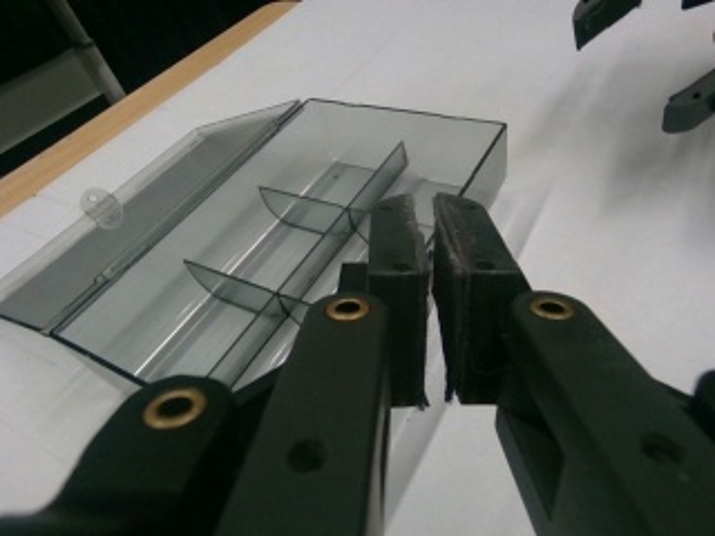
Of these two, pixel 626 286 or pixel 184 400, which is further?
pixel 626 286

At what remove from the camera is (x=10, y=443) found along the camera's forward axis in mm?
223

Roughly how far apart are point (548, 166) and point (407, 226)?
0.20 m

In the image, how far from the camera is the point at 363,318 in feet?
0.25

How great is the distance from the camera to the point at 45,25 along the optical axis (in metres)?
1.53

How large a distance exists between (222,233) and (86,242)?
114mm

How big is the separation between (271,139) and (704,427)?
0.824ft

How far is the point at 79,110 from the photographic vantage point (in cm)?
167.2

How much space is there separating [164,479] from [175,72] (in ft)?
1.82

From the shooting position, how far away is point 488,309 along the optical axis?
84 mm

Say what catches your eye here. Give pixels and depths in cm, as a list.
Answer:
- box (293,224): 28.1 cm

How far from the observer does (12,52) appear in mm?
1481

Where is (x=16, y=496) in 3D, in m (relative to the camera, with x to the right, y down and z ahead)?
(-0.136, 0.092, 0.205)

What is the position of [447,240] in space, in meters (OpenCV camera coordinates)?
(0.018, -0.006, 0.097)

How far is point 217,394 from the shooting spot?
6.5 cm

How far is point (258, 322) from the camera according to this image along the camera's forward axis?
0.693 feet

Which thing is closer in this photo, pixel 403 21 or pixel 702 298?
pixel 702 298

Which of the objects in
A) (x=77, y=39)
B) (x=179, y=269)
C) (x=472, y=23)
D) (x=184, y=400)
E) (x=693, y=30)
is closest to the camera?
(x=184, y=400)
